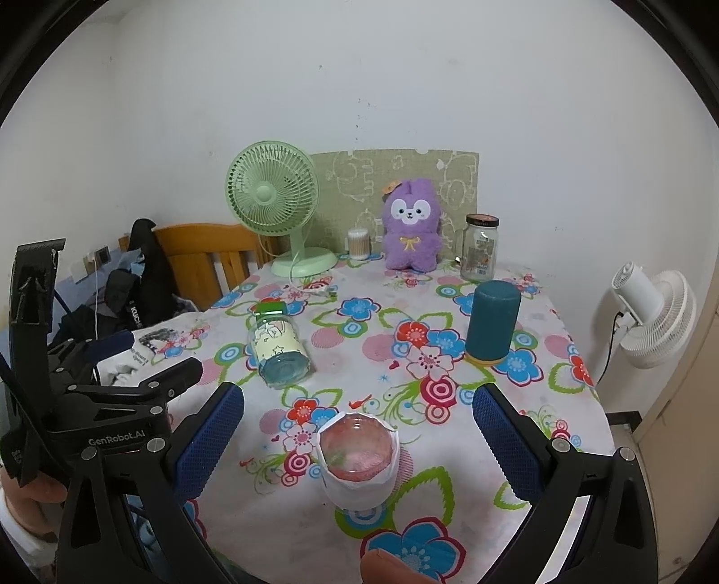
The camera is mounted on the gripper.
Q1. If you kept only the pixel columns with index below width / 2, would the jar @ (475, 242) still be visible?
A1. No

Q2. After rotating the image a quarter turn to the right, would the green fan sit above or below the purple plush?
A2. Above

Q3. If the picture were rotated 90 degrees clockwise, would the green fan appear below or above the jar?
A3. Above

